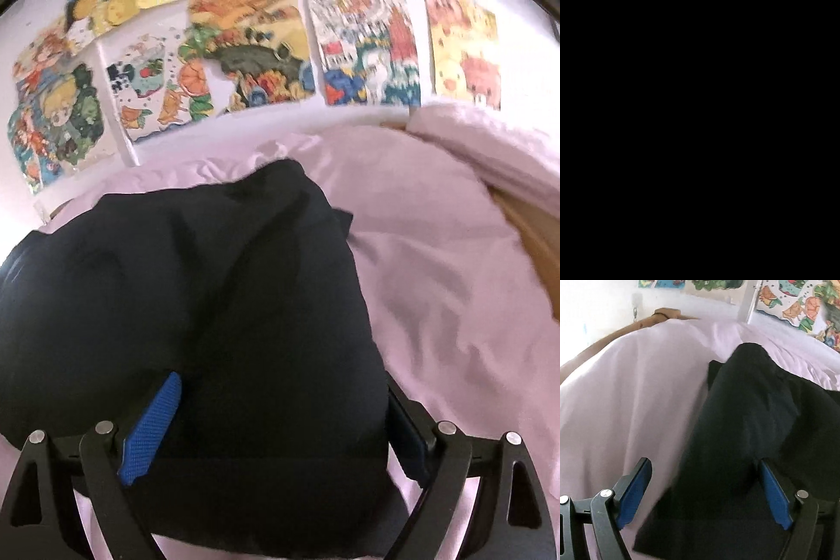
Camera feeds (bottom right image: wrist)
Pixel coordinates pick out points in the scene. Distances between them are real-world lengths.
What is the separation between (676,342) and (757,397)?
0.217 metres

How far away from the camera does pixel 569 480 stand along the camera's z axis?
11.3 cm

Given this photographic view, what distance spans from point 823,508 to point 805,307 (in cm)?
70.6

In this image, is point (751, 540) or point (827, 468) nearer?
point (751, 540)

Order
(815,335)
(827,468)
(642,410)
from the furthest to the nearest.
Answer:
(815,335) → (642,410) → (827,468)

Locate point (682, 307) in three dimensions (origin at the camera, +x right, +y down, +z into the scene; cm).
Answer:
(-7.9, -49.1, 58.9)

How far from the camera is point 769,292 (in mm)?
438

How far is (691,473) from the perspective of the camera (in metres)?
0.113

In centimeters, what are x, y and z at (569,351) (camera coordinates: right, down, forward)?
(-107.0, -54.9, 91.9)

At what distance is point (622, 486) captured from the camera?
7.9 cm

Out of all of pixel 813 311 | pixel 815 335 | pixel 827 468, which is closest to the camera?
pixel 827 468

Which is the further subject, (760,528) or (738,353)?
(738,353)

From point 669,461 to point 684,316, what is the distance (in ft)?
2.070

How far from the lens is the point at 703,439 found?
127mm

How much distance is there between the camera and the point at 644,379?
212 millimetres

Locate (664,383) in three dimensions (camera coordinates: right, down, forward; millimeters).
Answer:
(-48, -49, 212)

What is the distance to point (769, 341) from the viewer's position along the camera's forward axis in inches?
17.56

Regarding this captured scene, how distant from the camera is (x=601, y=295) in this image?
599 millimetres

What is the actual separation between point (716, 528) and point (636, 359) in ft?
0.822

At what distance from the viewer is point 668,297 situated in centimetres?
56.3

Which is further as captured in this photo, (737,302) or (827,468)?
(737,302)

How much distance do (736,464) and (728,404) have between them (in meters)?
0.055
